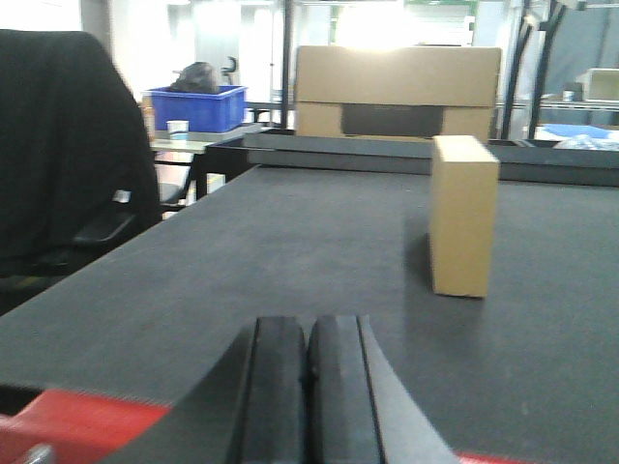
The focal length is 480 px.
(1) The larger carton seen at (400, 94) — how wide is it in reality?
Solution: approximately 0.7 ft
(2) Longest visible extent of the larger carton seen at (400, 94)?
Solution: approximately 1.5 ft
(3) Which is at less depth: the larger carton seen at (400, 94) or the paper cup?
Solution: the larger carton
(4) Calculate the distance from the blue bin seen at (209, 113) to the paper cup seen at (177, 128).
Solution: approximately 0.6 ft
